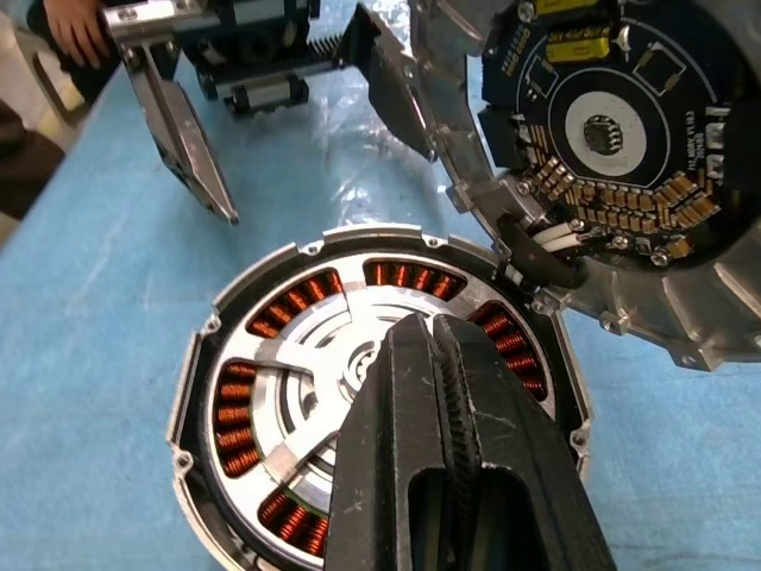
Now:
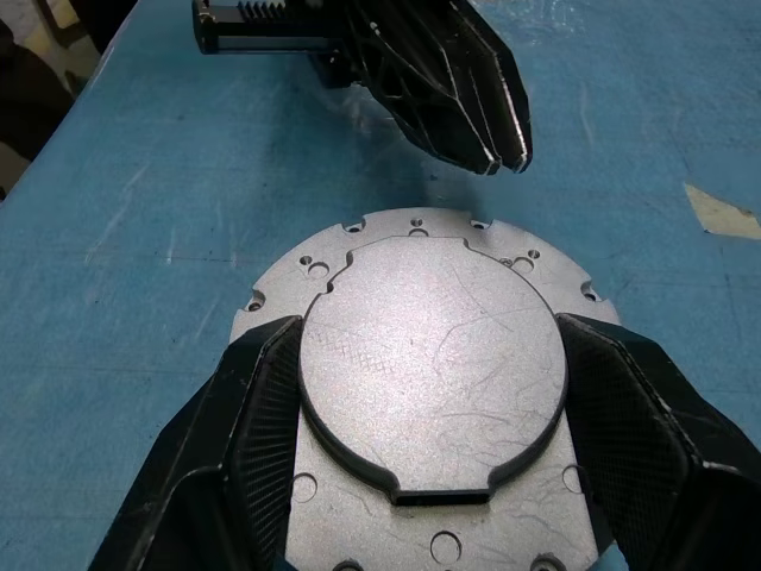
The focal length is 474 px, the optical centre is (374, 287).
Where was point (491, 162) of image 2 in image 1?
moved
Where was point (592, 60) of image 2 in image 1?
hidden
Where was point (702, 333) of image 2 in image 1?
hidden
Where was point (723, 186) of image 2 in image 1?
hidden
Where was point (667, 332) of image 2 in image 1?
hidden
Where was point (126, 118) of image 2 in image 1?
[106, 175]
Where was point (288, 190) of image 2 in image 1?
[260, 226]
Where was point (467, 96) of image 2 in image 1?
moved
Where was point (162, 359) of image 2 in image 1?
[140, 401]
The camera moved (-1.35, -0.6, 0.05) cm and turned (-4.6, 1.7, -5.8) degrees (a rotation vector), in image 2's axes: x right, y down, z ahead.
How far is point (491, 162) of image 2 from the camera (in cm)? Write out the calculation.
Same point in image 1: it moved, so can't triangulate
Depth ~ 11.7 cm
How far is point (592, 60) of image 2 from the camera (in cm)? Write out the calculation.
Same point in image 1: hidden, so can't triangulate
Depth ~ 24.3 cm
